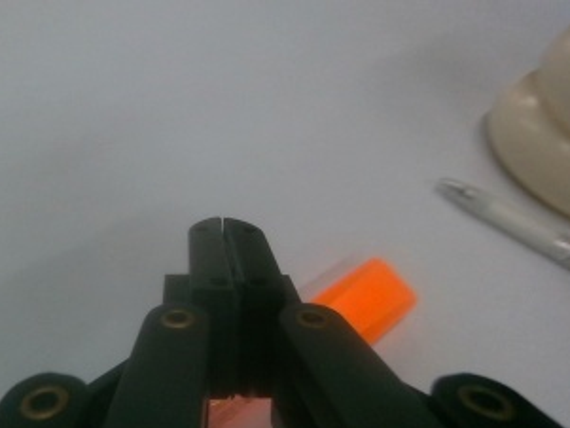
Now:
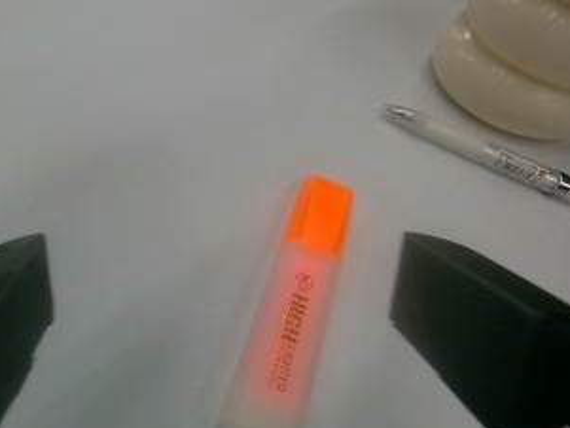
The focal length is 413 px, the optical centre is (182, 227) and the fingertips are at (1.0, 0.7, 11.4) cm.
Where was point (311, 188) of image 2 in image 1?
[357, 277]
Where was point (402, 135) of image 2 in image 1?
[459, 213]
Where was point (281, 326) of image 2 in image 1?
out of view
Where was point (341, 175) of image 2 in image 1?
[395, 262]
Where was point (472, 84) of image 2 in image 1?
[544, 164]
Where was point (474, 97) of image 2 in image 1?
[544, 178]
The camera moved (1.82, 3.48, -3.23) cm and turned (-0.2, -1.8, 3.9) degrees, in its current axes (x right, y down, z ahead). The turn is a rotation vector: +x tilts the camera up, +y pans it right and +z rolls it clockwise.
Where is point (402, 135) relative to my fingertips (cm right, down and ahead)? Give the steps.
Same point in image 1: (459, 213)
Lens distortion: small
Without the rotation = (459, 213) rotated by (0.2, 1.8, -3.9) degrees = (477, 192)
Disparity in x = 477 - 402 = 75 px
Pixels from centre = 477 - 182 = 295 px
Depth = (focal length * move right - pixels from centre * move ahead) / disparity = (413 * 1.82 - 295 * (-3.23)) / 75 = (751.66 - (-952.85)) / 75 = 1704.51 / 75 = 22.7 cm
Right of the camera = (x - centre x) * depth / focal length = (402 - 182) * 22.7 / 413 = 12.1 cm
Down from the camera = (y - centre y) * depth / focal length = (135 - 227) * 22.7 / 413 = -5.1 cm
From the fingertips = (right, down, depth) - fingertips = (12.1, -5.1, 22.7) - (1.0, 0.7, 11.4) = (11.1, -5.8, 11.3) cm
Would the fingertips close on that exact spot? no
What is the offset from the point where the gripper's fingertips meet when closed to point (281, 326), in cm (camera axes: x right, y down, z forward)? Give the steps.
Same point in image 1: out of view, so can't triangulate
Depth by eye: about 15.4 cm
Right of the camera = (x - centre x) * depth / focal length = (281 - 182) * 15.4 / 413 = 3.7 cm
Down from the camera = (y - centre y) * depth / focal length = (326 - 227) * 15.4 / 413 = 3.7 cm
From the fingertips = (right, down, depth) - fingertips = (3.7, 3.7, 15.4) - (1.0, 0.7, 11.4) = (2.7, 3.0, 4.0) cm
Would the fingertips close on that exact spot? no
